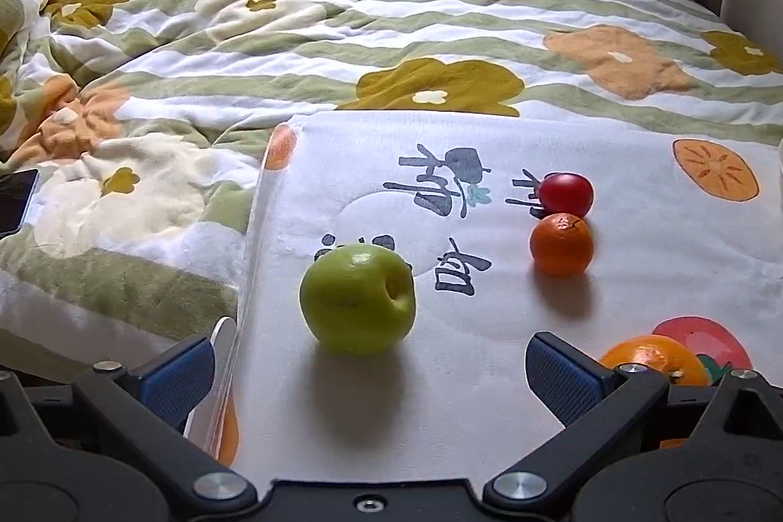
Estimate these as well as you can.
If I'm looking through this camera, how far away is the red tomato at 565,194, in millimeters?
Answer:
293 millimeters.
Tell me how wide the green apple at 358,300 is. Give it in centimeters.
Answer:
5 centimeters.
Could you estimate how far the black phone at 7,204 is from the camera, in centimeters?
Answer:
58 centimeters.
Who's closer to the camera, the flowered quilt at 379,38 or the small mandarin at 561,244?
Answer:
The small mandarin.
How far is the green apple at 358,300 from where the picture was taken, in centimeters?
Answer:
21 centimeters.
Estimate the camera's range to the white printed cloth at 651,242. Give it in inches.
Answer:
11 inches.
